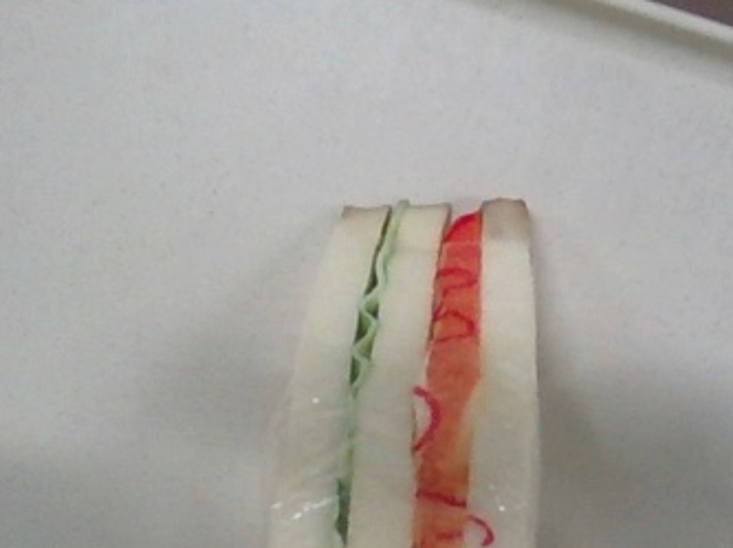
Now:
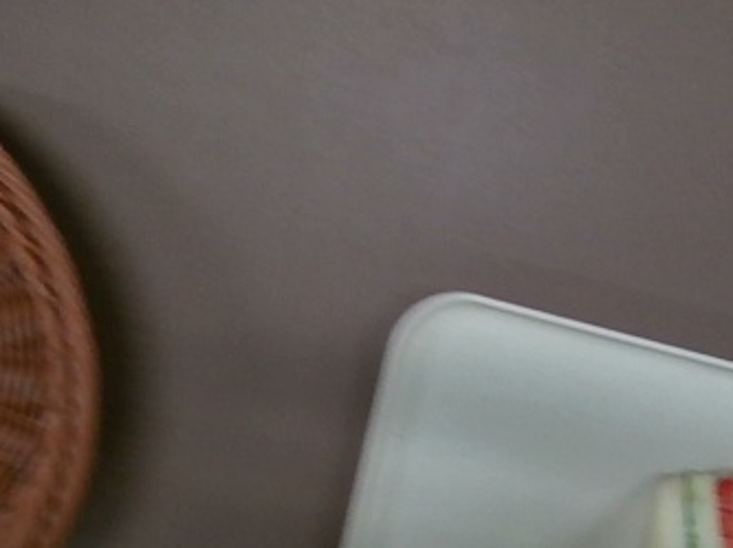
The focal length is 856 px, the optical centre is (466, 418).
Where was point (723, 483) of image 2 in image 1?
[459, 220]
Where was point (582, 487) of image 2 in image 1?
[191, 233]
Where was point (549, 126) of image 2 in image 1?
out of view
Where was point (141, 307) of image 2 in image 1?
out of view
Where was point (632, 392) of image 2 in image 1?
[280, 30]
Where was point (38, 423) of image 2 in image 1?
out of view
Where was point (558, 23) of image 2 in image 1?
out of view
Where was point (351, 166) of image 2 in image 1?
out of view
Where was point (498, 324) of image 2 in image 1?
out of view
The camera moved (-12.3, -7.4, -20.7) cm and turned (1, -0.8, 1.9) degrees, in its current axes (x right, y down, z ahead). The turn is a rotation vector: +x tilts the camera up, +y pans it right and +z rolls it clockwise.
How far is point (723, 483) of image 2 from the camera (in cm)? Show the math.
In image 1: (459, 220)
Lens distortion: small
Without the rotation = (459, 220) rotated by (-1, 0.8, -1.9) degrees = (465, 236)
Parallax in x = 465 − 723 = -258 px
Pixels from centre = 465 − 466 = -1 px
Depth = (focal length × move right − pixels from centre × move ahead) / parallax = (856 × (-12.3) − (-1) × (-20.7)) / (-258) = (-10528.8 − 20.7) / (-258) = -10549.5 / (-258) = 40.9 cm
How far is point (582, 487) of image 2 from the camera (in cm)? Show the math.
In image 1: (191, 233)
Lens distortion: small
Without the rotation = (191, 233) rotated by (-1, 0.8, -1.9) degrees = (199, 258)
Parallax in x = 199 − 582 = -383 px
Pixels from centre = 199 − 466 = -267 px
Depth = (focal length × move right − pixels from centre × move ahead) / parallax = (856 × (-12.3) − (-267) × (-20.7)) / (-383) = (-10528.8 − 5526.9) / (-383) = -16055.7 / (-383) = 41.9 cm
